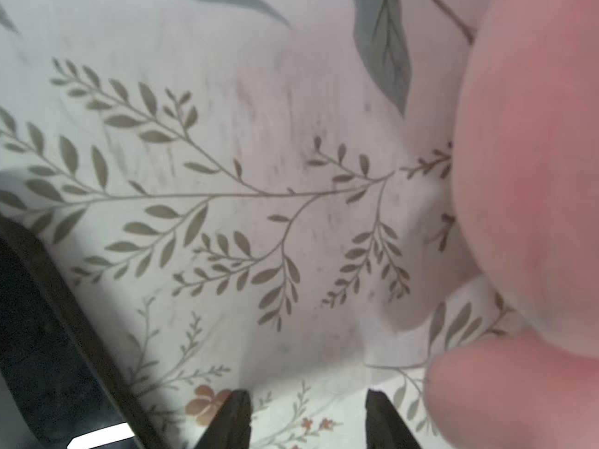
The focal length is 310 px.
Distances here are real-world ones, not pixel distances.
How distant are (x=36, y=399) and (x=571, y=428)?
0.128 meters

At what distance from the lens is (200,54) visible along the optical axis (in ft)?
0.267

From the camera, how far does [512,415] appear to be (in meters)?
0.066

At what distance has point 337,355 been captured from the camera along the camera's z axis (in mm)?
100

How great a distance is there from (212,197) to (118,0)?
4.9 cm

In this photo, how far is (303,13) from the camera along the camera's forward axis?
0.083 m

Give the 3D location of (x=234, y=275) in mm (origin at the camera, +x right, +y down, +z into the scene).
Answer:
(-19, 14, 91)

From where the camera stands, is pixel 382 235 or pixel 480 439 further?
pixel 382 235

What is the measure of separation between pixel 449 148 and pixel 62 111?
0.348 feet

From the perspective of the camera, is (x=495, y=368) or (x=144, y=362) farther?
(x=144, y=362)

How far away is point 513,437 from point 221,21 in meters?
0.116

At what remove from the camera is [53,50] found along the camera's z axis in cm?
7.7

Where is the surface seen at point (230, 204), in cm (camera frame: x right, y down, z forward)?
(-1.9, -0.5, 8.8)

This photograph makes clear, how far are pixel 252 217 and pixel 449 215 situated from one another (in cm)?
6.1

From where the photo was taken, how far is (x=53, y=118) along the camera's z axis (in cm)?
7.9

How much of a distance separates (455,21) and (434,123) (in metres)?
0.026

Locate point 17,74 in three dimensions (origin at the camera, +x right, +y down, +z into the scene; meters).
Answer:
(-0.068, -0.034, 0.077)

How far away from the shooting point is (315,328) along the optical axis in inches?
3.82

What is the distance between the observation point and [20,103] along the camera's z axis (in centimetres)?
7.8

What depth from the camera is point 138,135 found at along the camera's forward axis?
8.2 centimetres
